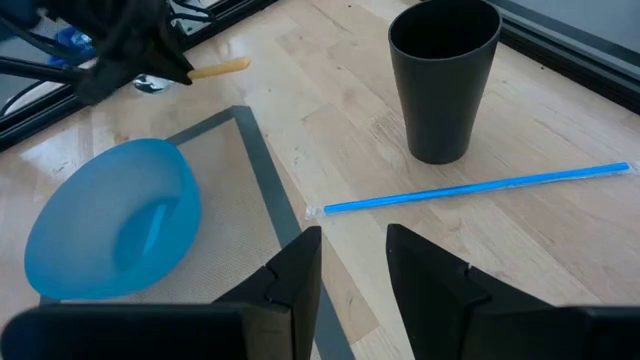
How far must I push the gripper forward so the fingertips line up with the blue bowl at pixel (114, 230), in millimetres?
About 231 mm

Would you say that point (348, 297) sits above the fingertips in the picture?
No

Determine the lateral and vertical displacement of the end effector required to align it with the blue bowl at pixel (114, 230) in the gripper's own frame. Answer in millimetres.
Left: 250 mm, down: 127 mm

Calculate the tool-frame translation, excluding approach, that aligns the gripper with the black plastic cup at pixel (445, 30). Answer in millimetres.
Right: 90 mm, up: 79 mm

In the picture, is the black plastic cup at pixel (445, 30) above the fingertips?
Yes

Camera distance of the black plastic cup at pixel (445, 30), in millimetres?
About 263 mm

